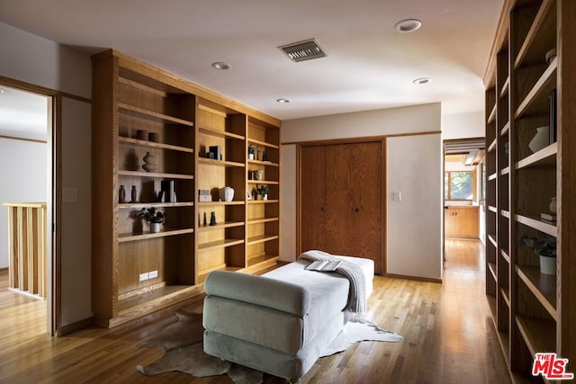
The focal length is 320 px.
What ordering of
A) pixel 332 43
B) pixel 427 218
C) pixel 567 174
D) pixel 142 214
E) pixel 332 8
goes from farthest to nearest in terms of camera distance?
1. pixel 427 218
2. pixel 142 214
3. pixel 332 43
4. pixel 332 8
5. pixel 567 174

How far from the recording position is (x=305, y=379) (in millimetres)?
2031

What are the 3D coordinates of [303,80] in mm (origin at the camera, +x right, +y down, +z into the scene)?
(172, -1221, 3516)

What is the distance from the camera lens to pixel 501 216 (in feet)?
8.79

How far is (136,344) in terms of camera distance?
2506mm

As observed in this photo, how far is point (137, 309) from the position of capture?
3021 mm

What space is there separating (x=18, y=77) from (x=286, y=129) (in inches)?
143

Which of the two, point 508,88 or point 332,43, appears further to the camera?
point 332,43

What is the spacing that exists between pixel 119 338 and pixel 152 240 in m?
1.21

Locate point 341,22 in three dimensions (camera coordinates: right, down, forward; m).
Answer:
(0.39, -1.23, 2.32)

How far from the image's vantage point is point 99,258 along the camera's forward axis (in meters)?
2.86

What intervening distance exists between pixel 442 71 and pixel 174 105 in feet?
9.82

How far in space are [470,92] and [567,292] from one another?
11.1 feet

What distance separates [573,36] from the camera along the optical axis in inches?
46.8

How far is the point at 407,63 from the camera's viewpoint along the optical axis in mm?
3053

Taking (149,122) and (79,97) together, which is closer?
(79,97)

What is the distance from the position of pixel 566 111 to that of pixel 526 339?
1259 millimetres

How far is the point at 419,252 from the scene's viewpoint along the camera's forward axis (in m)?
4.45

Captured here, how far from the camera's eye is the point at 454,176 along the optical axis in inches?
389

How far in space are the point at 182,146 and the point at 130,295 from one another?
175 cm

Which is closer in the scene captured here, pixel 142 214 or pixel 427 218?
pixel 142 214

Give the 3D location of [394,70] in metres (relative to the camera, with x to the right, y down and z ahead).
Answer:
(1.07, -1.22, 3.23)

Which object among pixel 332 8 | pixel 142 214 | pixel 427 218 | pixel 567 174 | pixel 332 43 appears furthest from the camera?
pixel 427 218
